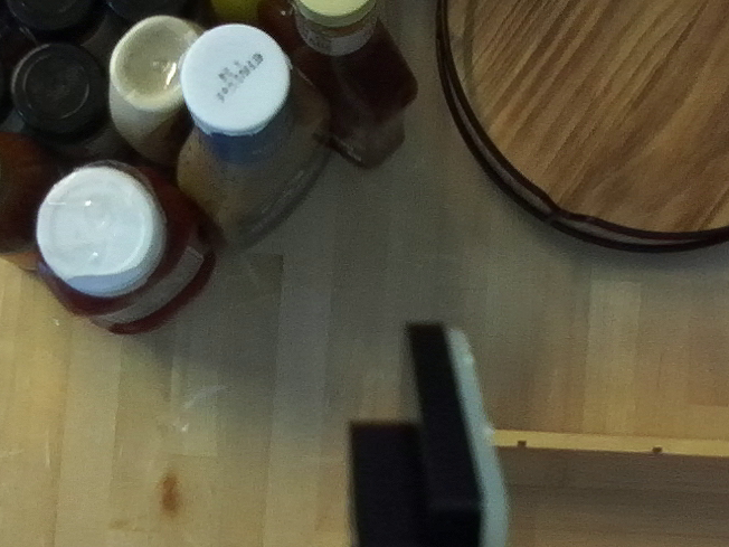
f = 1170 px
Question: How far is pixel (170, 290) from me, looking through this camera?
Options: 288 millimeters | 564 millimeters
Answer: 564 millimeters

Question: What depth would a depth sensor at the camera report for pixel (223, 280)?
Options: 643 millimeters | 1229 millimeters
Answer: 643 millimeters

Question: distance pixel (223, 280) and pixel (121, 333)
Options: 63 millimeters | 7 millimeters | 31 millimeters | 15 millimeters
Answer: 63 millimeters

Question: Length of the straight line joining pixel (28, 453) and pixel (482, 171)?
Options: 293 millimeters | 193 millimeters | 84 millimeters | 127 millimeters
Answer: 293 millimeters

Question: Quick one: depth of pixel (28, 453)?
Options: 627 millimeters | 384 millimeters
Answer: 627 millimeters

